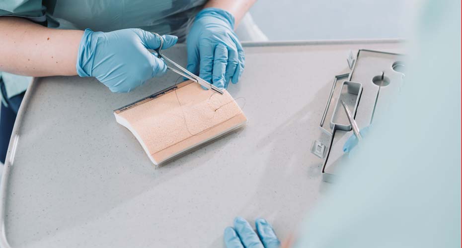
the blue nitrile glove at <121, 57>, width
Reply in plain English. Best guess: 8.7 cm.
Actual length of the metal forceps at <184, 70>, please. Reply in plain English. 13.4 cm or so.
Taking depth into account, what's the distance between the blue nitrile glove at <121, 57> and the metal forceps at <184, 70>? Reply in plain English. Estimated: 9.1 cm.
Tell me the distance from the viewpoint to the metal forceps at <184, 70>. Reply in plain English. 89.6 cm.
